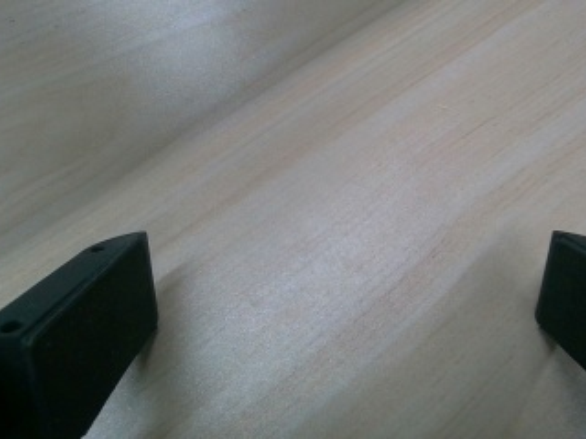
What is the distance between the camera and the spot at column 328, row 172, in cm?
13.6 cm
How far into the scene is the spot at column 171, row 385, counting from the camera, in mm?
108 mm
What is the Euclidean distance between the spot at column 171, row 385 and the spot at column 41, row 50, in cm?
15.0 cm
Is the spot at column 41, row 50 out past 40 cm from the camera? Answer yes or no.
no
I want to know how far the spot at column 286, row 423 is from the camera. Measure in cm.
10.4 cm
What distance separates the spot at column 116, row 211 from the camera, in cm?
13.1 cm
